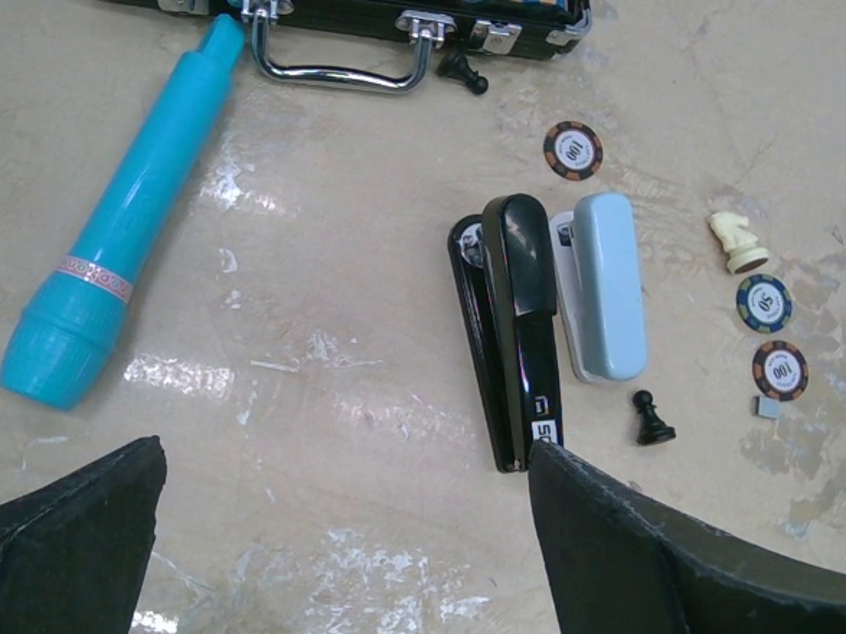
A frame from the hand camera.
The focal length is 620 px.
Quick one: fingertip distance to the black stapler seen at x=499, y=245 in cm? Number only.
19.2
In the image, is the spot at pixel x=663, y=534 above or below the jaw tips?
below
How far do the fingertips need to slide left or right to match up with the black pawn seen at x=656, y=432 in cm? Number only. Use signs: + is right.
17.1
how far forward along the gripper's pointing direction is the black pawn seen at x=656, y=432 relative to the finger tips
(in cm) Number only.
12.5
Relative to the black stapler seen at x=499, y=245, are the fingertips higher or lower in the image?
lower
